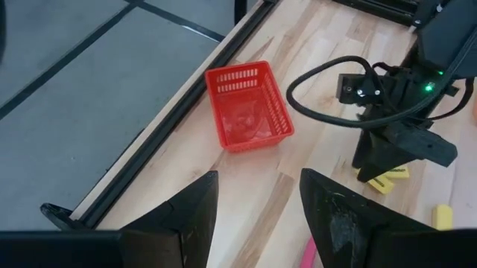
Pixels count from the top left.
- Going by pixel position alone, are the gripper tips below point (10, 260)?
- No.
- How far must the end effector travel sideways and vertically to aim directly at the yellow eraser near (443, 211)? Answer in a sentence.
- Go 11.8in to the right and 6.9in down.
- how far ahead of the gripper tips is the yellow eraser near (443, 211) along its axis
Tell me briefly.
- Still 8.2in.
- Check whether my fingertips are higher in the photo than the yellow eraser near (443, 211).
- Yes.
